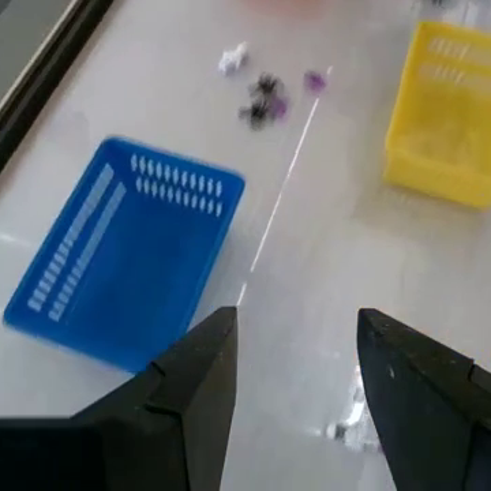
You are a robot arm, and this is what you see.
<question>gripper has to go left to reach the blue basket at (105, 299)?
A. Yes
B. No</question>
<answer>A</answer>
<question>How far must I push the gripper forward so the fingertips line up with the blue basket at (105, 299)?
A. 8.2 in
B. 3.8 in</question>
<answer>A</answer>
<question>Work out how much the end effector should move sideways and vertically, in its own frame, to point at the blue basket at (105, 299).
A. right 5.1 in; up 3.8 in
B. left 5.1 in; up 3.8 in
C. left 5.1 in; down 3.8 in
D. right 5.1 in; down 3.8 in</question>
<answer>C</answer>
